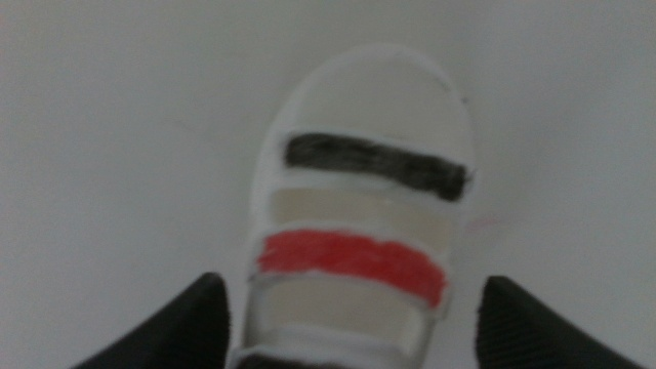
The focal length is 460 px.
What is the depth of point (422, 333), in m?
0.153
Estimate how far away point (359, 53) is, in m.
0.143
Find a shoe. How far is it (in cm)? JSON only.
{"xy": [359, 206], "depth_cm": 11.2}
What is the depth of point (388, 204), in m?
0.113
